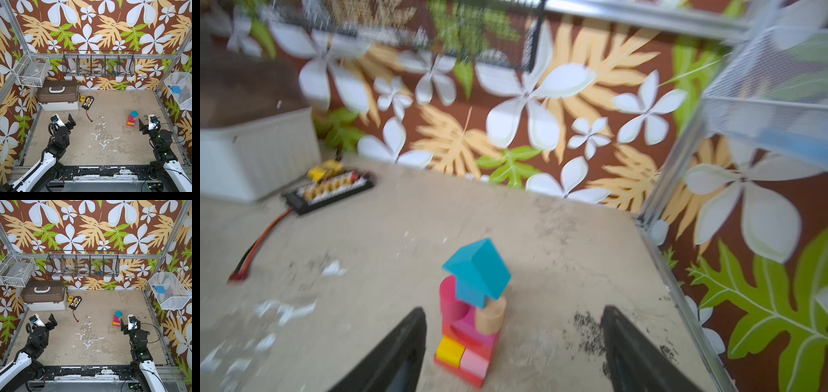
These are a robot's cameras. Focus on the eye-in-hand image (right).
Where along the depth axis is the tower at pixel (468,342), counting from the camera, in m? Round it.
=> 0.23m
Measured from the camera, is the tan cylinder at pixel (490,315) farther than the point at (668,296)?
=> No
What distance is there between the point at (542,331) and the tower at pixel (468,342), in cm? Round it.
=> 11cm
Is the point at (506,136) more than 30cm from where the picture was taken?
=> Yes
